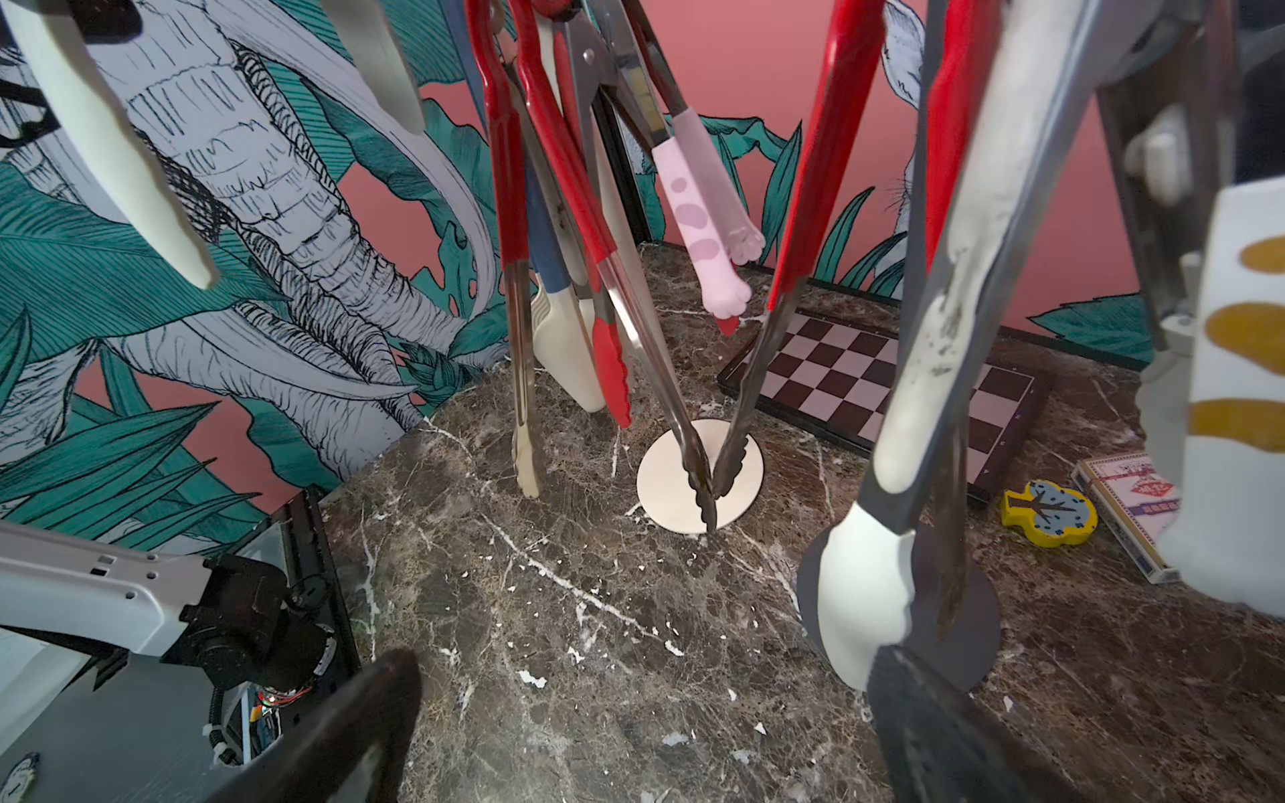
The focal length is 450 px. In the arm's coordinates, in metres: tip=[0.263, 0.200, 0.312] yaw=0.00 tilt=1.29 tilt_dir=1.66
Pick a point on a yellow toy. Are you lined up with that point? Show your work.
Yellow toy: at (1051, 511)
Spot straight below the gripper: below the image
Offset right in the image ≈ 0.256 m
Offset up in the image ≈ 0.176 m
Image right, in the arm's axes = (cos(yaw), sin(yaw)) = (cos(0.00), sin(0.00)) = (1.000, 0.000)
Image up, in the arm's axes = (-sin(yaw), cos(yaw)) = (0.000, 1.000)
Move = offset right × image right + offset up × image up = 0.256 × (1.000, 0.000) + 0.176 × (0.000, 1.000) = (0.256, 0.176) m
New position = tip + move = (0.263, 0.200) + (0.256, 0.176) = (0.519, 0.376) m
Distance to move = √(0.256² + 0.176²) = 0.311 m
Lined up (within 0.02 m)? 0.311 ≥ 0.02, so no
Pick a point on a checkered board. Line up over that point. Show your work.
Checkered board: at (827, 386)
Spot straight below the gripper: below the image
Offset right in the image ≈ 0.134 m
Offset up in the image ≈ 0.336 m
Image right, in the arm's axes = (cos(yaw), sin(yaw)) = (cos(0.00), sin(0.00)) = (1.000, 0.000)
Image up, in the arm's axes = (-sin(yaw), cos(yaw)) = (0.000, 1.000)
Move = offset right × image right + offset up × image up = 0.134 × (1.000, 0.000) + 0.336 × (0.000, 1.000) = (0.134, 0.336) m
New position = tip + move = (0.263, 0.200) + (0.134, 0.336) = (0.397, 0.536) m
Distance to move = √(0.134² + 0.336²) = 0.362 m
Lined up to begin with (within 0.02 m)? 0.362 ≥ 0.02, so no
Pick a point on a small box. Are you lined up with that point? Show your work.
Small box: at (1135, 497)
Spot straight below the gripper: below the image
Offset right in the image ≈ 0.309 m
Offset up in the image ≈ 0.174 m
Image right, in the arm's axes = (cos(yaw), sin(yaw)) = (cos(0.00), sin(0.00)) = (1.000, 0.000)
Image up, in the arm's axes = (-sin(yaw), cos(yaw)) = (0.000, 1.000)
Move = offset right × image right + offset up × image up = 0.309 × (1.000, 0.000) + 0.174 × (0.000, 1.000) = (0.309, 0.174) m
New position = tip + move = (0.263, 0.200) + (0.309, 0.174) = (0.572, 0.374) m
Distance to move = √(0.309² + 0.174²) = 0.355 m
Lined up (within 0.02 m)? 0.355 ≥ 0.02, so no
